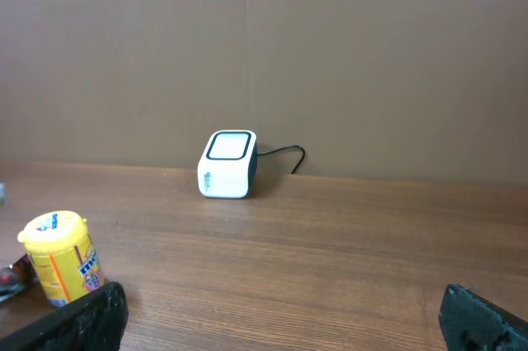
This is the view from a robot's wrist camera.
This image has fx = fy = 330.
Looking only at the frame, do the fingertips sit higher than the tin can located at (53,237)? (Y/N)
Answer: N
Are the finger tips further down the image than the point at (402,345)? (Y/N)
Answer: N
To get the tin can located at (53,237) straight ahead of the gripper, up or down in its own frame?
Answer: Down
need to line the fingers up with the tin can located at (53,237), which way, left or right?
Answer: Left
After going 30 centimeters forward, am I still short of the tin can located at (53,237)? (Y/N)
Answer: N
